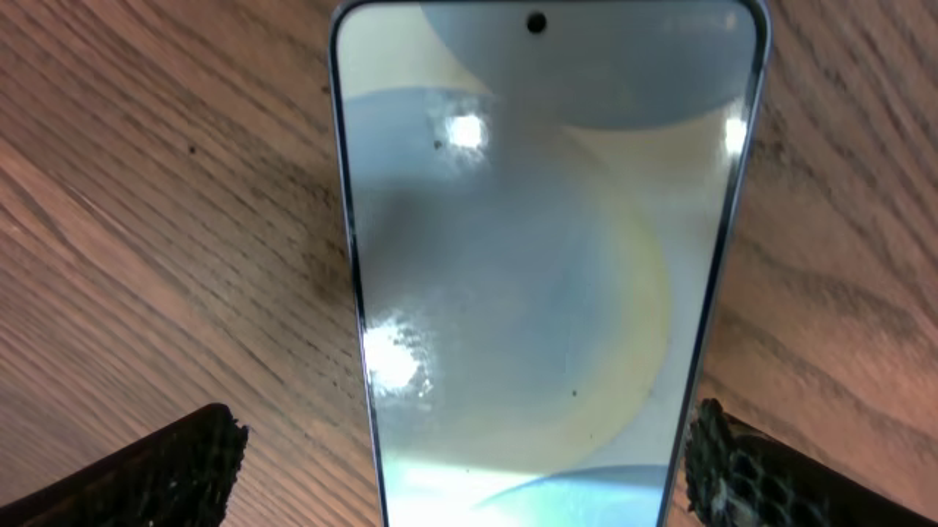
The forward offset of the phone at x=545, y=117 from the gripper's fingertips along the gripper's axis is 2.1 cm.
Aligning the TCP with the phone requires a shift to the right.
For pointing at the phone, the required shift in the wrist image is up.
